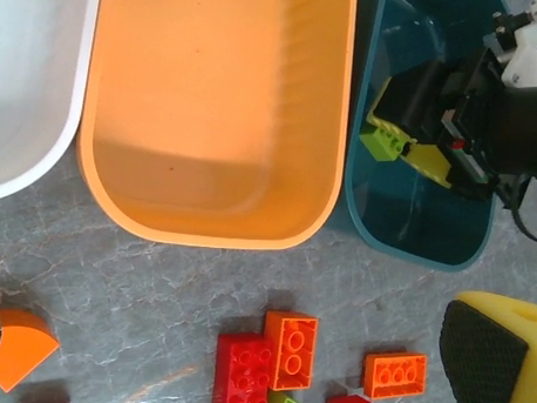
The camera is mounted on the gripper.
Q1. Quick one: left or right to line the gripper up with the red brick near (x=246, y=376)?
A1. Right.

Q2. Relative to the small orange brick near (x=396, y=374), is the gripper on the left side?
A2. Yes.

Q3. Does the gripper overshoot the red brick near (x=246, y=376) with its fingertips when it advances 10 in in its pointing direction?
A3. Yes.

